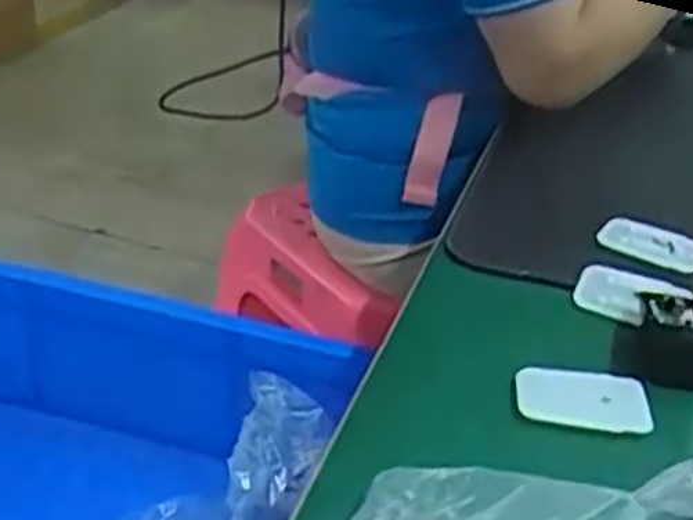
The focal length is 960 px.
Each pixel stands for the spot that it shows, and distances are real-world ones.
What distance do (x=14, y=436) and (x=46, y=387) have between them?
2.25 inches

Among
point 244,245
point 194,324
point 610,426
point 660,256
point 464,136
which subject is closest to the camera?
point 610,426

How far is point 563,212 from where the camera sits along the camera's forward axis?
2.314 feet

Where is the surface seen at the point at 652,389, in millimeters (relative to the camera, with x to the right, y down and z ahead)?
(168, 71, 536)

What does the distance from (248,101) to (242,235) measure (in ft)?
0.67

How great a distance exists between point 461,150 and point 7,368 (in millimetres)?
460

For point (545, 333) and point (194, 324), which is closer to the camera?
point (545, 333)

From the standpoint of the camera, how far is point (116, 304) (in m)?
0.78

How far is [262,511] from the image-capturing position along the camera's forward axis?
0.55 metres

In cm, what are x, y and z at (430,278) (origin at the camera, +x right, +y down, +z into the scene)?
(5.4, 1.2, 62.1)

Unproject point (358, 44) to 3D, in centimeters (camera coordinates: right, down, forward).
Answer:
(1.2, -20.1, 90.0)

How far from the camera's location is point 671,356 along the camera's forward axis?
1.752 ft

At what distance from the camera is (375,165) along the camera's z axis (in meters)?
0.90

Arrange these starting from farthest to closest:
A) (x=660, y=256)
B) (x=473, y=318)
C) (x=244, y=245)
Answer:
(x=244, y=245) → (x=660, y=256) → (x=473, y=318)

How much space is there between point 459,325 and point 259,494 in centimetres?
15.1

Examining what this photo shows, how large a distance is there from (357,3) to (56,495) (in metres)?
0.52

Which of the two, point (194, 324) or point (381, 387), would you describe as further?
point (194, 324)

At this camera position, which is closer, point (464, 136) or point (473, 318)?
point (473, 318)

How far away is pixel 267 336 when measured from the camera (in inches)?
29.46

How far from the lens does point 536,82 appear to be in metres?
0.80

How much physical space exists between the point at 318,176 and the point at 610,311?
46.0cm

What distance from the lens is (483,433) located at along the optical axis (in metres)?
0.50

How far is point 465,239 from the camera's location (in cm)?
64.9
